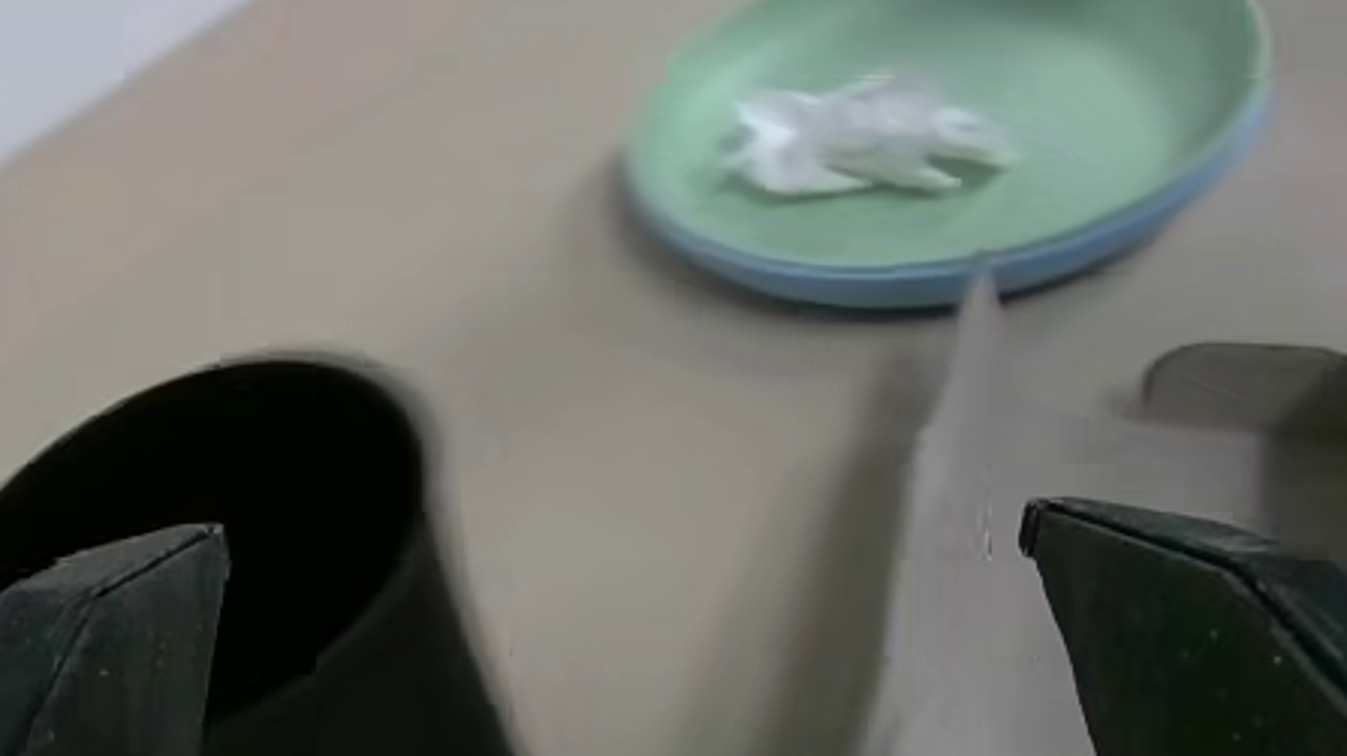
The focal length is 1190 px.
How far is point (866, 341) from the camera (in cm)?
31.5
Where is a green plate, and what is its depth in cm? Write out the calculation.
Pixel: (1107, 46)
Edges: (632, 182), (1267, 55)
Size in the image = √((1267 − 632)² + (182 − 55)²) = 648 px
Actual size ≈ 18.3 cm
Depth = focal length × actual size / size in the image = 1190 × 18.3 / 648 = 33.6 cm
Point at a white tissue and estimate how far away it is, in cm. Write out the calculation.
Pixel: (875, 131)
Edges: (742, 137), (1004, 130)
Size in the image = √((1004 − 742)² + (137 − 130)²) = 262 px
Actual size ≈ 7.8 cm
Depth = focal length × actual size / size in the image = 1190 × 7.8 / 262 = 35.4 cm
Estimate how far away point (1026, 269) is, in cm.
30.4
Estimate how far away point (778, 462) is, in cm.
29.3
